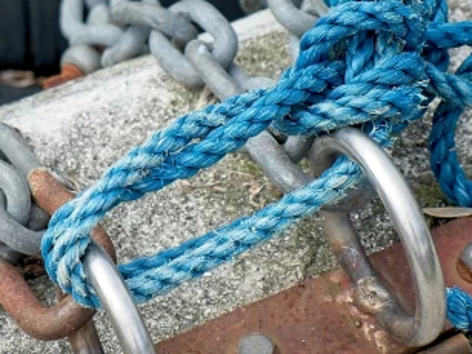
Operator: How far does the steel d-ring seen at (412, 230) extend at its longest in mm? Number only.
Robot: 94
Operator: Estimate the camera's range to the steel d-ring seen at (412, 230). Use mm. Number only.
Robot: 696
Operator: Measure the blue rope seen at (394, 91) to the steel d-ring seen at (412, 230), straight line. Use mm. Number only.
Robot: 62
